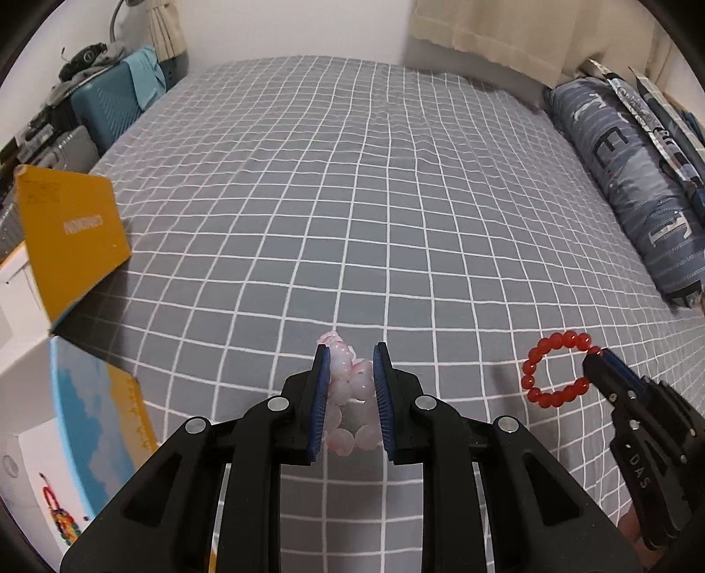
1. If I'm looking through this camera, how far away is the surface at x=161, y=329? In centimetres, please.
23.4
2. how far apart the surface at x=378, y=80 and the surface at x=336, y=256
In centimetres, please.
68.6
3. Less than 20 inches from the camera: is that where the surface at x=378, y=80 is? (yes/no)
no
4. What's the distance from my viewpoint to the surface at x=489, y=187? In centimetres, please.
43.6
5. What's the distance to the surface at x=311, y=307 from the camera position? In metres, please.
0.267
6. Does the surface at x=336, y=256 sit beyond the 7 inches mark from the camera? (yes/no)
yes
